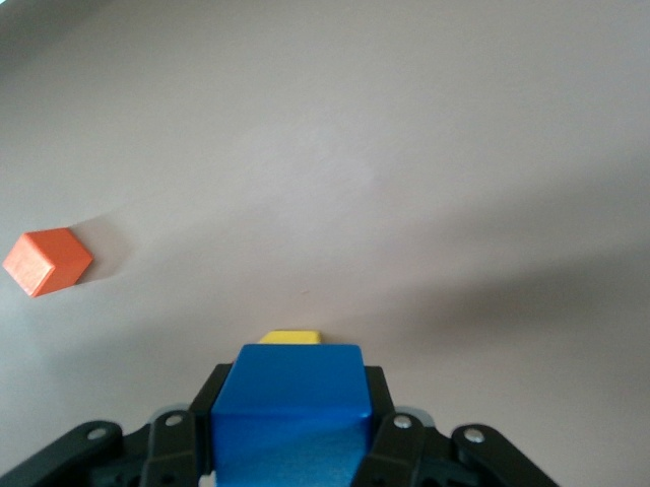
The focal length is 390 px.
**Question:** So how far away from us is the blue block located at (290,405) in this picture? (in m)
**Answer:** The blue block located at (290,405) lies at roughly 0.128 m from the camera.

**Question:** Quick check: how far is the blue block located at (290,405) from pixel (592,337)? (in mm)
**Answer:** The blue block located at (290,405) and pixel (592,337) are 296 mm apart.

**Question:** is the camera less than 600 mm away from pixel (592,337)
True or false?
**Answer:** True.

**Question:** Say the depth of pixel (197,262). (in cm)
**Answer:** Measured from the camera, pixel (197,262) is 40.1 cm away.

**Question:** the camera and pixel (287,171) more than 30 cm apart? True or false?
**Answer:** True.

